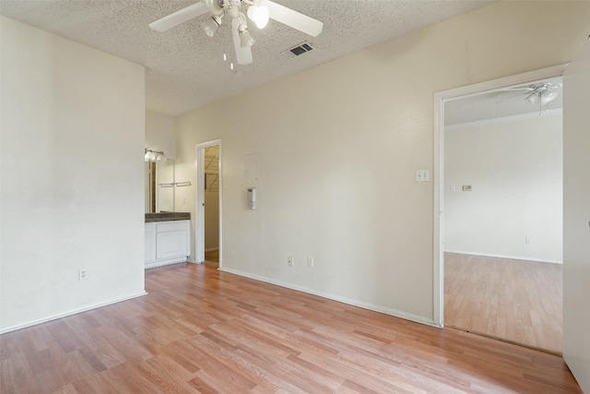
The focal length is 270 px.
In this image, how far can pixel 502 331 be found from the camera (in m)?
2.36

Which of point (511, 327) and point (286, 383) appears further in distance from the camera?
point (511, 327)

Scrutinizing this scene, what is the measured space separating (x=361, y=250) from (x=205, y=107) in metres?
3.66

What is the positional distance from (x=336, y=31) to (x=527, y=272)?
457cm

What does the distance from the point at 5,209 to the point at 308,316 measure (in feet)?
9.65

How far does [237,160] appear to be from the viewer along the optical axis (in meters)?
4.26

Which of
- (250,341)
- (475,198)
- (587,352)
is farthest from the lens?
(475,198)

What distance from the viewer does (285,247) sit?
3.66 metres

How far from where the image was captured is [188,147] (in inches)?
201

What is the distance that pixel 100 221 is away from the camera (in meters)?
3.01

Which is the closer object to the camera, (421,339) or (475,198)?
(421,339)

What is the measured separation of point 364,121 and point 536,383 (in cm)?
249

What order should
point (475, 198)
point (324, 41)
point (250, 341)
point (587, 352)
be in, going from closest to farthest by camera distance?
point (587, 352) → point (250, 341) → point (324, 41) → point (475, 198)

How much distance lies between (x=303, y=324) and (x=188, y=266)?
2985 millimetres

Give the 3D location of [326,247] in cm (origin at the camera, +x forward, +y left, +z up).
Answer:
(326, -38, -61)

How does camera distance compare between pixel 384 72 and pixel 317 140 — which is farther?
pixel 317 140

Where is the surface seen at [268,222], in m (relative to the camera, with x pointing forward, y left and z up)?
(3.86, 0.38, -0.37)

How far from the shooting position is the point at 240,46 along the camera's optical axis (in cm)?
197

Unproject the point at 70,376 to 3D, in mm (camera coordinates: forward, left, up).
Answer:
(1796, 1497, -1193)

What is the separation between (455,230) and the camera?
5.86m

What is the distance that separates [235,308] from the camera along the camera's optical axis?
9.48 feet

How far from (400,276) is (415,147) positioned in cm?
130

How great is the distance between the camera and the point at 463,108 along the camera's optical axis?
15.4 feet
